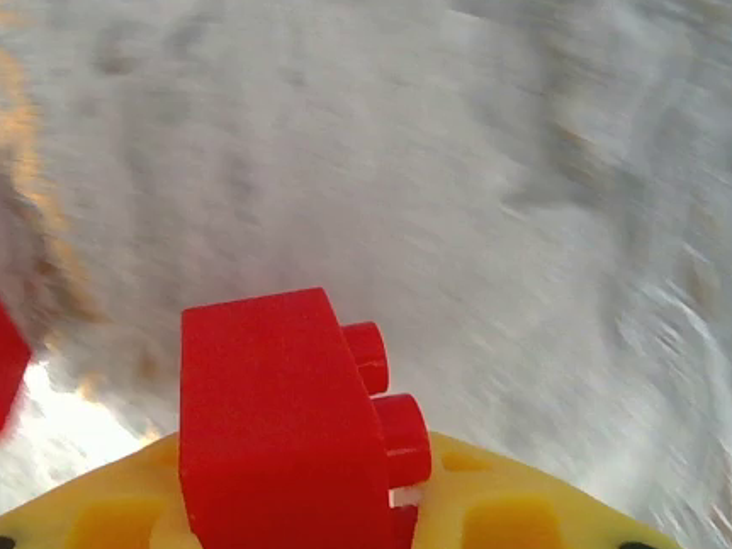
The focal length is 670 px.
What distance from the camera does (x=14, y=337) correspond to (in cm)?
9.1

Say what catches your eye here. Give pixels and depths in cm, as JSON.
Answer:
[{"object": "small red lego", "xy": [279, 468], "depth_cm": 6.4}]

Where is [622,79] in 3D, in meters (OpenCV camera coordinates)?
(0.040, -0.030, 0.105)

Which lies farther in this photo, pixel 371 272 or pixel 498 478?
pixel 371 272

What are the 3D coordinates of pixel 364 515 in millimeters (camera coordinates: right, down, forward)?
(0, 24, 68)

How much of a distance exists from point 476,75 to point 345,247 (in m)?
0.032

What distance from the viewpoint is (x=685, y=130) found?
0.112m

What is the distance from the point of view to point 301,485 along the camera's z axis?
0.214ft

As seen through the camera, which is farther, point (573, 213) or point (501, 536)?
point (573, 213)

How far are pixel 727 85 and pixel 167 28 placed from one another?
0.292 ft

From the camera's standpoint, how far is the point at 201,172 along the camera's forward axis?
9.2 cm

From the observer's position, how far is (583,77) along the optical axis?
103mm

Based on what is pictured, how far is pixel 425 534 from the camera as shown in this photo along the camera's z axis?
2.71 inches

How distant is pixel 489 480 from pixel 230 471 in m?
0.031

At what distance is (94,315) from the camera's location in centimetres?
9.6

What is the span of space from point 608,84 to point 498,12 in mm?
22

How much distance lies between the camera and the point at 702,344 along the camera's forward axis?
0.130m

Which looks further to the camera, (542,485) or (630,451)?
(630,451)
